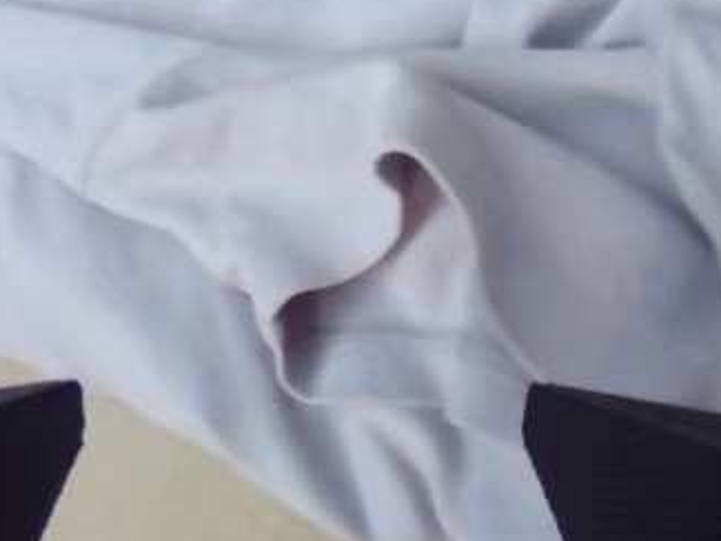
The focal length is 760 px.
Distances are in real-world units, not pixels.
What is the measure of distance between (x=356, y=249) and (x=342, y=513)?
0.218 ft

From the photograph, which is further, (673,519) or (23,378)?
(23,378)

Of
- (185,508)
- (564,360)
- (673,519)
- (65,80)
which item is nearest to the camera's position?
(673,519)

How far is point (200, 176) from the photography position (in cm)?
18.4

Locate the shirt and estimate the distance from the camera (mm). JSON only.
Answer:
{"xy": [484, 233], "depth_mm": 150}

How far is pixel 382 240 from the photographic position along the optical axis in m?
0.169

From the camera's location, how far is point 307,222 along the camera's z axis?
17.6 centimetres

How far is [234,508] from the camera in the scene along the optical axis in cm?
23.6

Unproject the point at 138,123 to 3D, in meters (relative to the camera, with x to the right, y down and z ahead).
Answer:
(-0.059, -0.039, 0.194)

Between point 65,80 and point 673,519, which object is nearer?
point 673,519

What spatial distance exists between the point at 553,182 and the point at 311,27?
10.4 centimetres

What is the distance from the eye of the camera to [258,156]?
178 millimetres

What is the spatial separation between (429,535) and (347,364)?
0.049 m

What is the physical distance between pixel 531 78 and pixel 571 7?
0.026m

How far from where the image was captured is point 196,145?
184mm

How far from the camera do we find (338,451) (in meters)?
0.187

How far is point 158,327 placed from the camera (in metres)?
0.203

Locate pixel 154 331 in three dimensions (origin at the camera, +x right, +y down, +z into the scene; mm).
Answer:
(-56, 17, 204)
